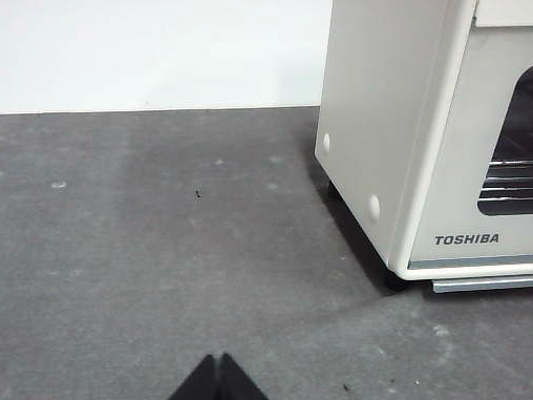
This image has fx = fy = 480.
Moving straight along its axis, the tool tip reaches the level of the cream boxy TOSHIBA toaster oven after 15.8 cm.
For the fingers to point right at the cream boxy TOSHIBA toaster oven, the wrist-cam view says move up.
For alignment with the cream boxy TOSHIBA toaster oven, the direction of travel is right.
